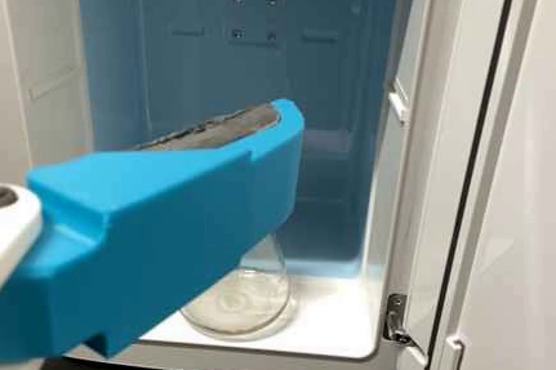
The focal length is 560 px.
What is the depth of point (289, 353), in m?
0.363
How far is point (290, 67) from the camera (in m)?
0.483
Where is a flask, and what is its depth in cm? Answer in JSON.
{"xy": [241, 304], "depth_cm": 38.5}
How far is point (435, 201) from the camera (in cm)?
28.8
